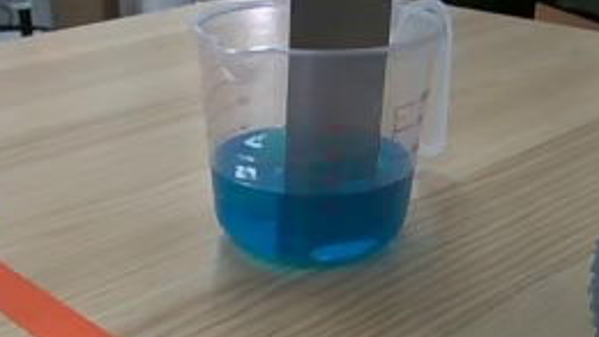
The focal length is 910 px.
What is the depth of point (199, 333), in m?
0.305
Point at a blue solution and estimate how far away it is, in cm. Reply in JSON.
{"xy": [339, 211], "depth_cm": 33.1}
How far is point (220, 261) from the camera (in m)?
0.353
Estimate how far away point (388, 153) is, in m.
0.328
